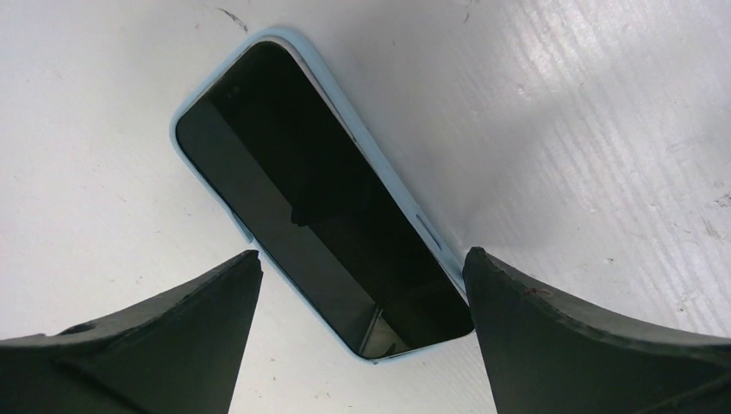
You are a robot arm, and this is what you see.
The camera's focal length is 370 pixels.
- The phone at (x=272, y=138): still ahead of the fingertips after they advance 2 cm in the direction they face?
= Yes
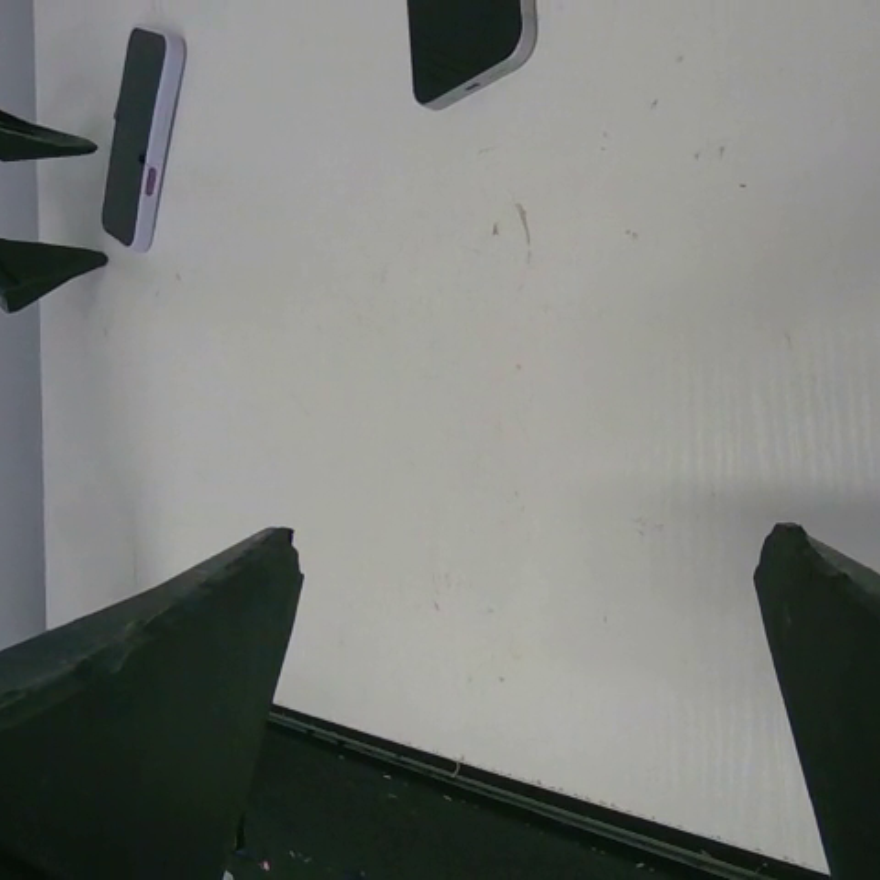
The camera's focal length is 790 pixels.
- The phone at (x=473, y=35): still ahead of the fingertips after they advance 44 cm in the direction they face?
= No
